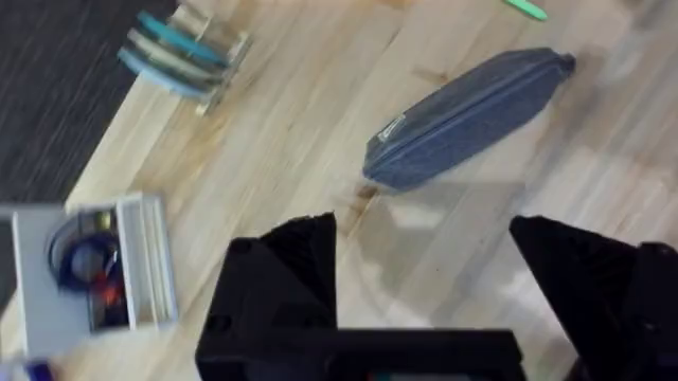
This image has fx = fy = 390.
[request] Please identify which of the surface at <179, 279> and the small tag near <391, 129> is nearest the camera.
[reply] the small tag near <391, 129>
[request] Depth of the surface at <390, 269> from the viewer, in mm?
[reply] about 479mm
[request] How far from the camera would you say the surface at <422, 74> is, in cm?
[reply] about 48.7cm
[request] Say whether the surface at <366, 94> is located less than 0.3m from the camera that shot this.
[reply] no
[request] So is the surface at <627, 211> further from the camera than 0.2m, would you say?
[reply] yes
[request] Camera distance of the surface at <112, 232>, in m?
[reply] about 0.547m
